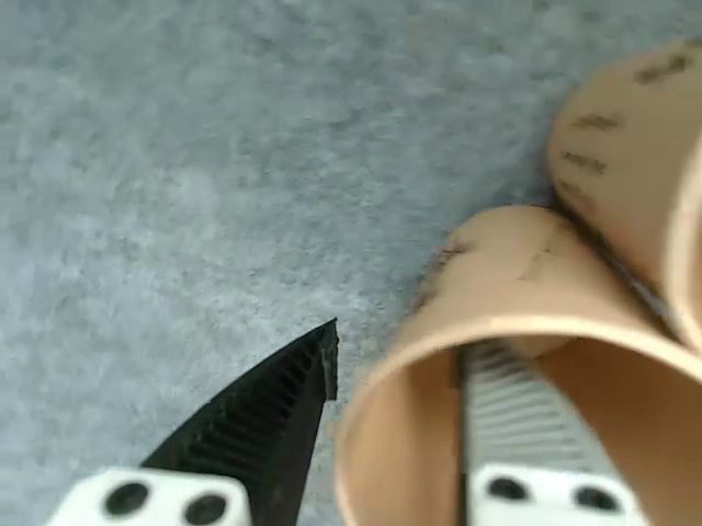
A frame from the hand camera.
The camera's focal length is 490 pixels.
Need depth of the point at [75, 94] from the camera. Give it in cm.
15.1
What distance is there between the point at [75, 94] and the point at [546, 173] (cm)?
14.5
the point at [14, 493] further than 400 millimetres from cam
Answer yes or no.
no
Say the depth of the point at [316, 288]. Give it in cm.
16.8
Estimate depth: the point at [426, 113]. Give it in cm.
14.7
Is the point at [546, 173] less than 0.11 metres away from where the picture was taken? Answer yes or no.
no
